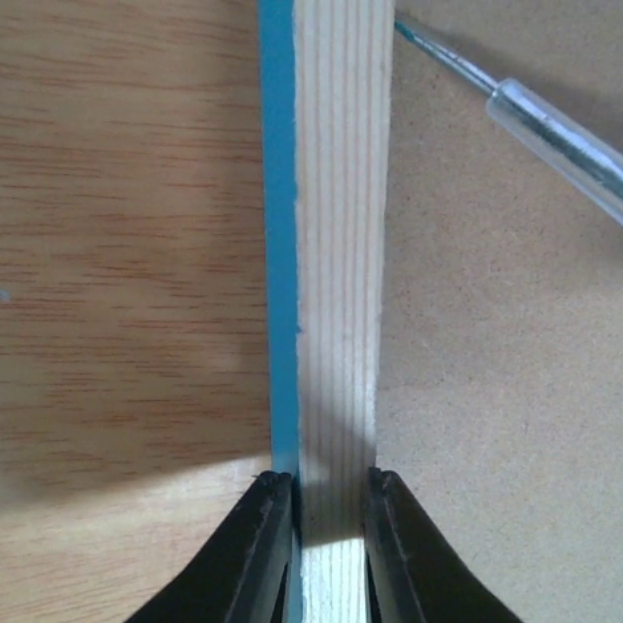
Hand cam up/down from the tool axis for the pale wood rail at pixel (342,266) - up
